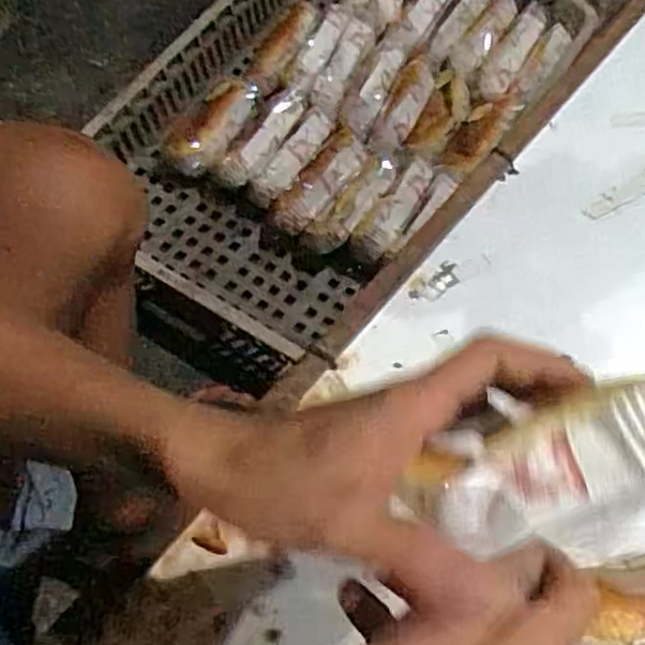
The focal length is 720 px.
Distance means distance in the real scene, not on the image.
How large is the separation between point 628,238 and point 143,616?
0.420 m

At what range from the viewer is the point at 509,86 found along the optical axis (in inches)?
34.01

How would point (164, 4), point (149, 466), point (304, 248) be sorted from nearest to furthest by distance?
point (149, 466)
point (304, 248)
point (164, 4)

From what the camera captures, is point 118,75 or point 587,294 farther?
point 118,75

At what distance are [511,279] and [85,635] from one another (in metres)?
0.361

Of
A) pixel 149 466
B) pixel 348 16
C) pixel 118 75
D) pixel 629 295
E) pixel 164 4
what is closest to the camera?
pixel 149 466

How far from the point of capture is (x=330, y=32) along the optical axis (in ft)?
2.915

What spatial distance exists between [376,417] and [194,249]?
62.2 centimetres

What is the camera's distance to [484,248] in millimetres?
519

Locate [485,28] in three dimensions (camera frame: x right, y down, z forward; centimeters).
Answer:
(20.6, -37.0, 87.5)

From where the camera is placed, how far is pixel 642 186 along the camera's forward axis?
0.528 metres

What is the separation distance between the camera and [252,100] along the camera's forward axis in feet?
2.911

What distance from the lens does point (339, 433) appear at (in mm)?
266

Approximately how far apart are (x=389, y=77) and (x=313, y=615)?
66.2cm

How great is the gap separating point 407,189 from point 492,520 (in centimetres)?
58.1

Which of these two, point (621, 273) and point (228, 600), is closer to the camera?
point (228, 600)

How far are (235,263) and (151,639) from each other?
0.493m

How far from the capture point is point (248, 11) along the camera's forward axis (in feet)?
3.250

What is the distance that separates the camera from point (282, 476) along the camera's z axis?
0.257 meters

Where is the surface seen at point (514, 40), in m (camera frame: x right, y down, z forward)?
(0.243, -0.355, 0.874)

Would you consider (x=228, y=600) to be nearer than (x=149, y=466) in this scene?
No

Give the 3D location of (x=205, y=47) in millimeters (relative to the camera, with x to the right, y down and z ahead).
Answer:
(-150, -360, 947)

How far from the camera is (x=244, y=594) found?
433 millimetres
